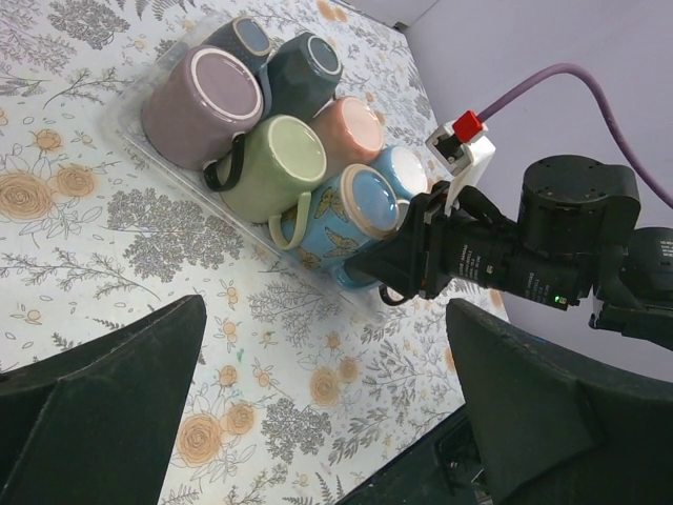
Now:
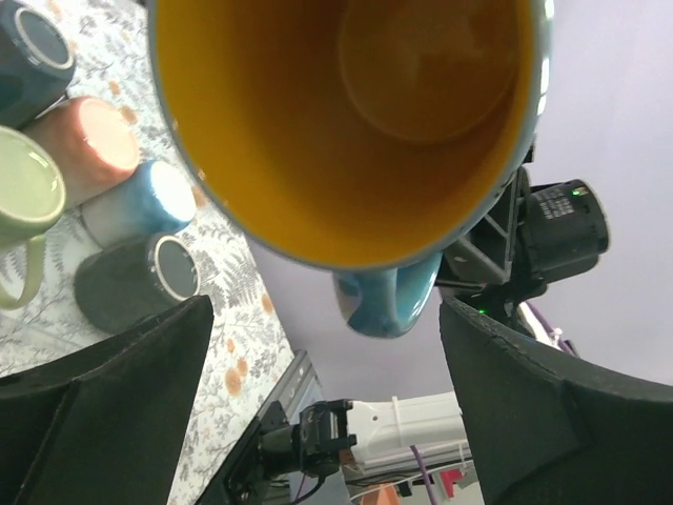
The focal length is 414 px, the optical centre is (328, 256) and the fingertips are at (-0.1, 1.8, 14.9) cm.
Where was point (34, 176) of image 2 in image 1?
[309, 150]
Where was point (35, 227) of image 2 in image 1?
[305, 185]
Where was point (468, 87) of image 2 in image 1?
out of view
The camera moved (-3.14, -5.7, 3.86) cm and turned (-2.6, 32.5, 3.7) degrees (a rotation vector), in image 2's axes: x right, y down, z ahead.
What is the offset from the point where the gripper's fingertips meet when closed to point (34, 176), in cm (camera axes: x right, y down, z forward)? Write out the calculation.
In image 1: (309, 150)
Lens distortion: small
Corrected for the turn = (309, 150) rotated by (2.6, -32.5, -3.7) degrees = (24, 113)
Parallax in y = 113 - 176 = -63 px
Pixels from centre = 113 - 256 = -143 px
Depth = (focal length · move down - pixels from centre · move ahead) / parallax = (414 · (-5.7) - (-143) · 3.86) / (-63) = (-2359.8 - (-551.98)) / (-63) = -1807.82 / (-63) = 28.7 cm
Right of the camera ≈ -20.7 cm
Down from the camera ≈ -5.6 cm
From the fingertips = (right, down, depth) - fingertips = (-20.7, -5.6, 28.7) - (-0.1, 1.8, 14.9) = (-20.6, -7.4, 13.8) cm
Would the fingertips close on that exact spot? no
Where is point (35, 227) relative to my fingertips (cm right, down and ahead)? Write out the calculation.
In image 1: (305, 185)
Lens distortion: small
Corrected for the turn = (305, 185) rotated by (2.6, -32.5, -3.7) degrees = (22, 157)
Parallax in y = 157 - 227 = -70 px
Pixels from centre = 157 - 256 = -99 px
Depth = (focal length · move down - pixels from centre · move ahead) / parallax = (414 · (-5.7) - (-99) · 3.86) / (-70) = (-2359.8 - (-382.14)) / (-70) = -1977.66 / (-70) = 28.3 cm
Right of the camera ≈ -20.3 cm
Down from the camera ≈ -2.0 cm
From the fingertips = (right, down, depth) - fingertips = (-20.3, -2.0, 28.3) - (-0.1, 1.8, 14.9) = (-20.2, -3.8, 13.4) cm
Would the fingertips close on that exact spot? no
